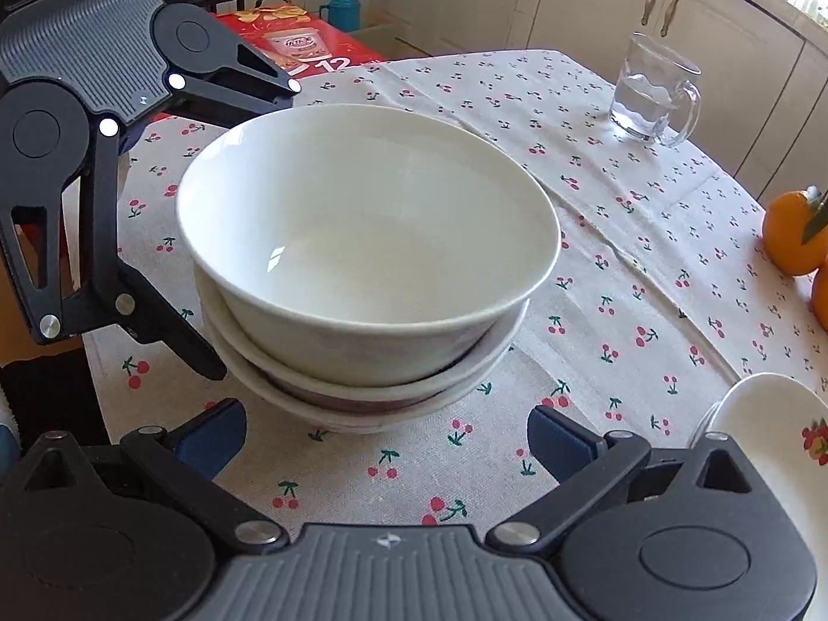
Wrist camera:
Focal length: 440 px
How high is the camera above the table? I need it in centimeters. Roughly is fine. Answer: 17
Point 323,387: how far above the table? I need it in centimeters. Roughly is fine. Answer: 6
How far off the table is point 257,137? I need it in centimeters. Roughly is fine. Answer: 8
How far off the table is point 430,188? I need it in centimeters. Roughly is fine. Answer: 7
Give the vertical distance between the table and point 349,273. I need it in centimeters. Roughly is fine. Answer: 5
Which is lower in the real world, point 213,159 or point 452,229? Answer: point 452,229
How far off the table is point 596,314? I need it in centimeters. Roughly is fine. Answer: 0
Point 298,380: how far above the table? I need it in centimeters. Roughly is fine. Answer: 6
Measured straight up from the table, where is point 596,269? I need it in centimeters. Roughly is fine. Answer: 0
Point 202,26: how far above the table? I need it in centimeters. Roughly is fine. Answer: 11
